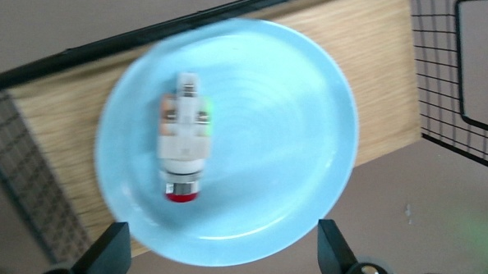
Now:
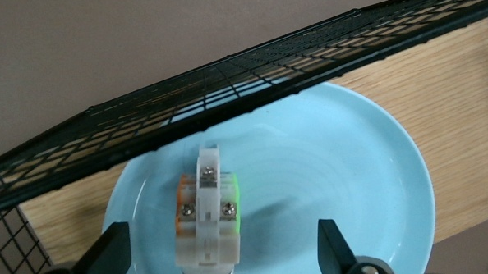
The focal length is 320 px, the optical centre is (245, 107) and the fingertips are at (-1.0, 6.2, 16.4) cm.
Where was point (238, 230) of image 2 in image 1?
[209, 133]
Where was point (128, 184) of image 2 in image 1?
[120, 98]
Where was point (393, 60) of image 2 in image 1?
[336, 15]
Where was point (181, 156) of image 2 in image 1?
[164, 80]
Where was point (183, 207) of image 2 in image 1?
[166, 113]
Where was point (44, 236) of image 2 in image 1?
[44, 141]
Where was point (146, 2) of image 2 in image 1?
out of view
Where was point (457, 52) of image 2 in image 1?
[383, 15]
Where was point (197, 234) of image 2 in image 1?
[178, 133]
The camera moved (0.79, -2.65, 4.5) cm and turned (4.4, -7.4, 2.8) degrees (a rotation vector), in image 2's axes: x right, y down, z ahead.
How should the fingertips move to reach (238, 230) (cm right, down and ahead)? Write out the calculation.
Same point in image 1: (209, 133)
Lens distortion: small
Corrected for the turn = (209, 133) rotated by (-4.4, 7.4, -2.8) degrees = (252, 158)
Disparity in y = 158 − 230 = -72 px
Pixels from centre = 158 − 107 = 51 px
Depth = (focal length × move down − pixels from centre × move ahead) ÷ disparity = (320 × (-2.65) − 51 × 4.5) ÷ (-72) = (-848 − 229.5) ÷ (-72) = -1077.5 ÷ (-72) = 15.0 cm
Right of the camera = (x − centre x) × depth ÷ focal length = (238 − 245) × 15.0 ÷ 320 = -0.3 cm
Down from the camera = (y − centre y) × depth ÷ focal length = (230 − 107) × 15.0 ÷ 320 = 5.8 cm
From the fingertips = (right, down, depth) − fingertips = (-0.3, 5.8, 15.0) − (-1.0, 6.2, 16.4) = (0.7, -0.4, -1.4) cm
Between the fingers? yes
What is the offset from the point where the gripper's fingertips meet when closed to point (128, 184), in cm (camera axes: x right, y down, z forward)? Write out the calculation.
Same point in image 1: (120, 98)
Lens distortion: small
Corrected for the turn = (120, 98) rotated by (-4.4, 7.4, -2.8) degrees = (166, 127)
Disparity in y = 127 − 184 = -57 px
Pixels from centre = 127 − 107 = 20 px
Depth = (focal length × move down − pixels from centre × move ahead) ÷ disparity = (320 × (-2.65) − 20 × 4.5) ÷ (-57) = (-848 − 90) ÷ (-57) = -938 ÷ (-57) = 16.5 cm
Right of the camera = (x − centre x) × depth ÷ focal length = (128 − 245) × 16.5 ÷ 320 = -6.0 cm
Down from the camera = (y − centre y) × depth ÷ focal length = (184 − 107) × 16.5 ÷ 320 = 4.0 cm
From the fingertips = (right, down, depth) − fingertips = (-6.0, 4.0, 16.5) − (-1.0, 6.2, 16.4) = (-5.0, -2.2, 0.1) cm
Between the fingers? no
